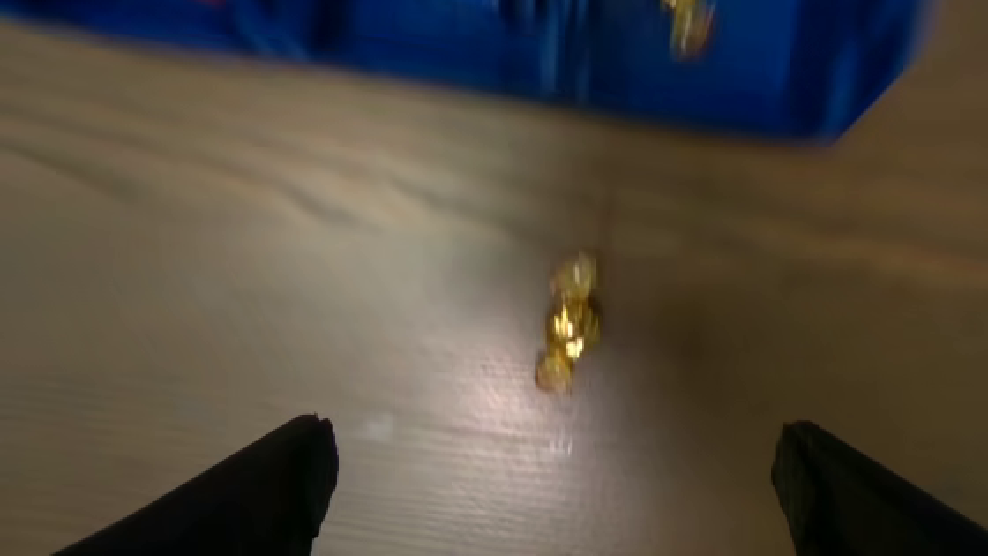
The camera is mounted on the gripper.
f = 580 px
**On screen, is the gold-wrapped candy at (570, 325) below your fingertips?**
No.

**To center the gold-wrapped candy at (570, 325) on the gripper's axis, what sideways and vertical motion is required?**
1 mm to the right / 76 mm down.

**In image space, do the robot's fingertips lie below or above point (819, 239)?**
Below.

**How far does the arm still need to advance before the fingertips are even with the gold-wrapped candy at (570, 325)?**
Around 130 mm.

